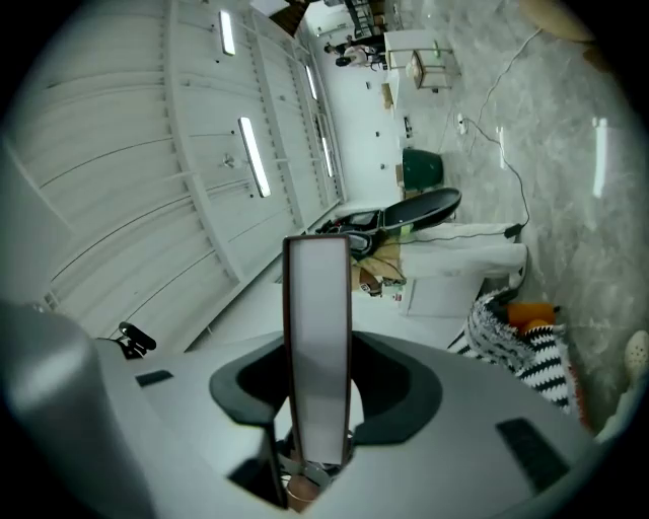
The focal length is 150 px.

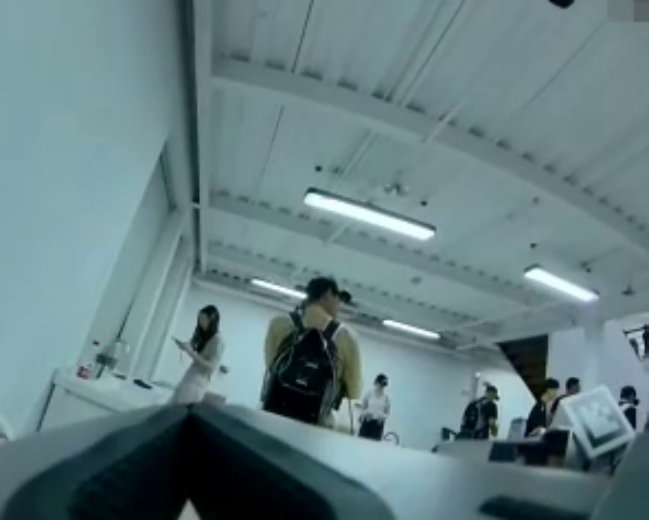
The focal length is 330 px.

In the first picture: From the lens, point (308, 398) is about 8 centimetres away.
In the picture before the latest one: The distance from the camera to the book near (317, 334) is 8 centimetres.
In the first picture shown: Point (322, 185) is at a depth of 351 centimetres.
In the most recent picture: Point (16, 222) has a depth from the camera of 62 centimetres.
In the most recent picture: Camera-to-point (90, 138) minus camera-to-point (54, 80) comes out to 29 centimetres.
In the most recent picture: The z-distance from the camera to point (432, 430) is 458 centimetres.
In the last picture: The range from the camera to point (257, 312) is 441 centimetres.
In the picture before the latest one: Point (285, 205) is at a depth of 253 centimetres.
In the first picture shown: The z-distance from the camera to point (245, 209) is 183 centimetres.
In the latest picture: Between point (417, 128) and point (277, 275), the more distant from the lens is point (277, 275).
